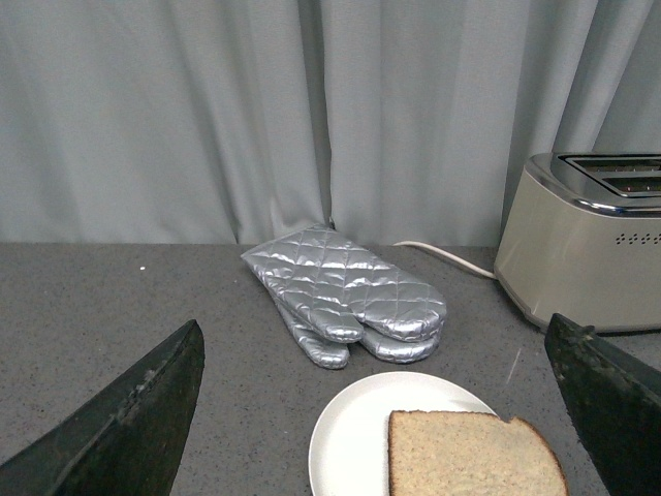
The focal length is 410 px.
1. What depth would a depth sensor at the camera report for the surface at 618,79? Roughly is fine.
52 centimeters
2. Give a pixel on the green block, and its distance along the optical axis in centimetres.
Can't see any green block
